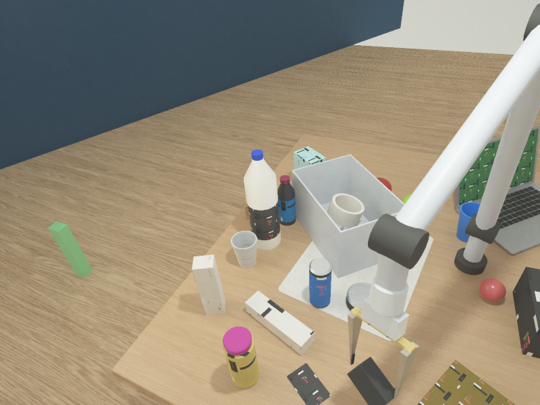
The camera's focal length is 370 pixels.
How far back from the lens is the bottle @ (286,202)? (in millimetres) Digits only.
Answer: 1124
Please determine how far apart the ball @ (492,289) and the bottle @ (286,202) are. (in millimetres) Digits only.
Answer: 575
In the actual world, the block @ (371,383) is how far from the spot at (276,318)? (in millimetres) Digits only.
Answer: 306
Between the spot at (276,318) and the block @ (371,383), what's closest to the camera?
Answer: block @ (371,383)
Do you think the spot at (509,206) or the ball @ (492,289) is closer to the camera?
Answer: ball @ (492,289)
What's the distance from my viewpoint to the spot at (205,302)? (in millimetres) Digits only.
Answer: 910
